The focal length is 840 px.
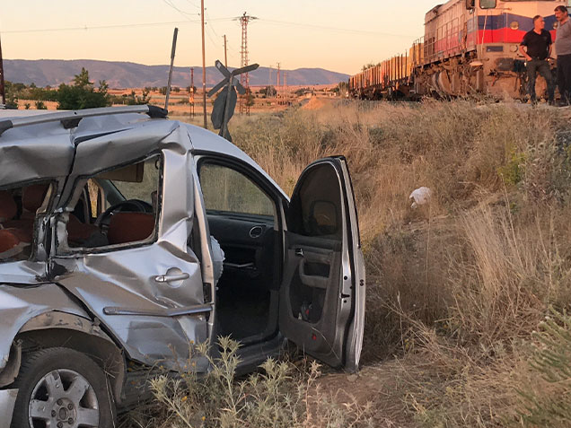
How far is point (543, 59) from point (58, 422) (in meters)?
15.0

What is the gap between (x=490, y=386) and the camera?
4.83 meters

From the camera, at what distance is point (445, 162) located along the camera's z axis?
14.3m

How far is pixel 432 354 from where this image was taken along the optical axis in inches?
224

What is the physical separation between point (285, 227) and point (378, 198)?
7375mm

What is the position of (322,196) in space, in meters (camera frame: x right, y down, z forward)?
(0.25, -0.12, 5.58)

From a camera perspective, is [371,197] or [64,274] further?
[371,197]

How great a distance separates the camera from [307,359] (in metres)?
5.99

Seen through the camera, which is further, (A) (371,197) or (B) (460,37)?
(B) (460,37)

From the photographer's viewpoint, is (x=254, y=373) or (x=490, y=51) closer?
(x=254, y=373)

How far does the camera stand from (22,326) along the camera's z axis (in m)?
4.03

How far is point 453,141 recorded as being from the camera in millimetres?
14913

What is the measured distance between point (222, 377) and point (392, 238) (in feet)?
15.9

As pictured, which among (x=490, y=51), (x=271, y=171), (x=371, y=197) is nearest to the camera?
(x=371, y=197)

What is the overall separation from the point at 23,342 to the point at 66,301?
11.9 inches

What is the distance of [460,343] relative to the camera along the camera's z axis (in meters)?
5.99

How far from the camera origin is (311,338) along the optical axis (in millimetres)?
5434

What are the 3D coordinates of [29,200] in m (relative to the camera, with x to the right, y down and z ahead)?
(-1.59, -0.08, 5.11)

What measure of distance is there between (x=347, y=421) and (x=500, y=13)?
18.7 meters

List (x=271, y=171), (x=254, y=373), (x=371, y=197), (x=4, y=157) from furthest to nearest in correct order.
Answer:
1. (x=271, y=171)
2. (x=371, y=197)
3. (x=254, y=373)
4. (x=4, y=157)

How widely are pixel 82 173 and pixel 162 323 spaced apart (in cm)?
100

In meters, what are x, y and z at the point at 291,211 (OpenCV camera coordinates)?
(0.04, -0.02, 5.85)

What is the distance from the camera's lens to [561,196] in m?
9.68
